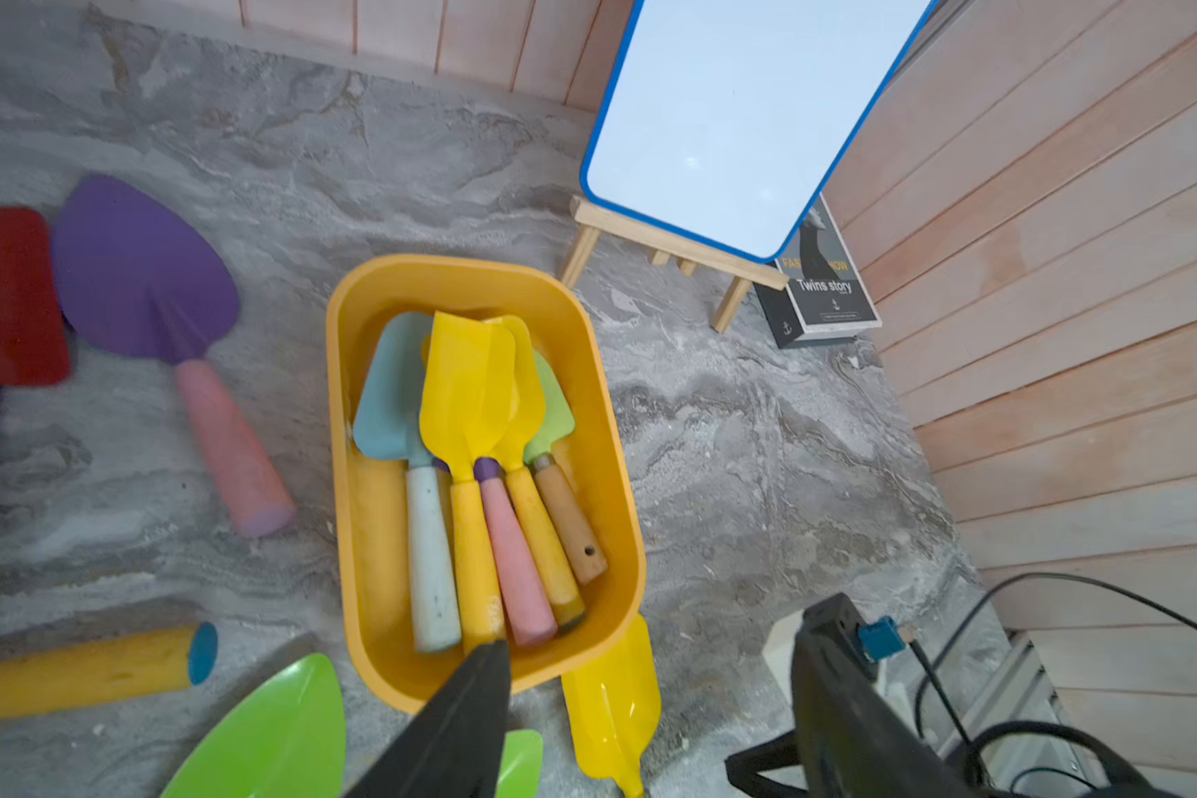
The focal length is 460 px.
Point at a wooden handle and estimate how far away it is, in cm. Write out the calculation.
Pixel: (587, 557)
Endpoints: (542, 457), (595, 577)
Size in the image = sqrt((595 - 542)^2 + (577 - 457)^2) = 131 px
Physical size ≈ 8.7 cm
Distance = focal length * physical size / size in the image = 460 * 8.7 / 131 = 30.5 cm
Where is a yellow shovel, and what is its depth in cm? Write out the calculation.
Pixel: (615, 707)
Endpoints: (570, 719), (660, 701)
Size in the image = sqrt((660 - 570)^2 + (719 - 701)^2) = 92 px
Physical size ≈ 6.3 cm
Distance = focal length * physical size / size in the image = 460 * 6.3 / 92 = 31.5 cm
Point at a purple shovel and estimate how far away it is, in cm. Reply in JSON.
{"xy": [149, 298], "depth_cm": 26.1}
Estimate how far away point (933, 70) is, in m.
0.62
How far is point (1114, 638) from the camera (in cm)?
55.1
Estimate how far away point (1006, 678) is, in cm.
55.4
